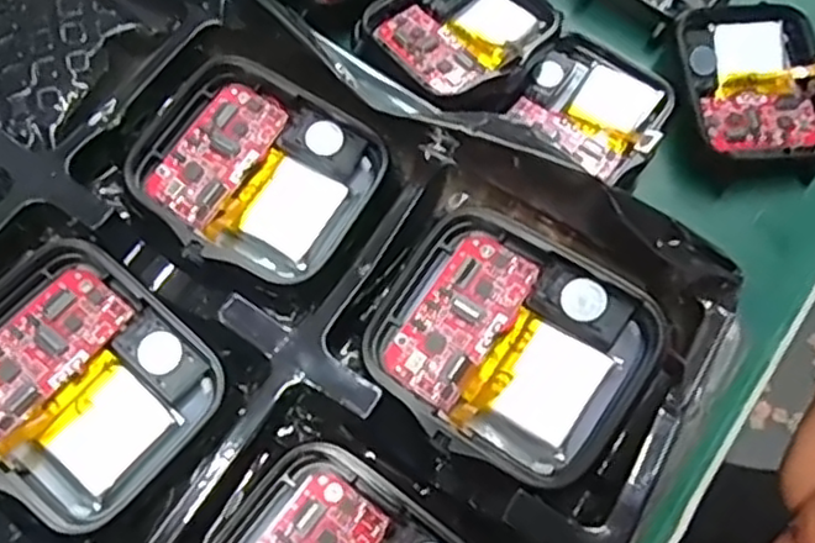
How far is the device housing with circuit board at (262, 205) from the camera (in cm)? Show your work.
Endpoints: (153, 117), (348, 233)
Actual size ≈ 4.3 cm
Size in the image = √((348 − 153)² + (233 − 117)²) = 227 px
Focal length ≈ 760 px
Distance = focal length × actual size ÷ size in the image = 760 × 4.3 ÷ 227 = 14.4 cm
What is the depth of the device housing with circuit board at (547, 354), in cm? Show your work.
Endpoints: (395, 283), (626, 413)
Actual size ≈ 4.5 cm
Size in the image = √((626 − 395)² + (413 − 283)²) = 265 px
Distance = focal length × actual size ÷ size in the image = 760 × 4.5 ÷ 265 = 12.9 cm
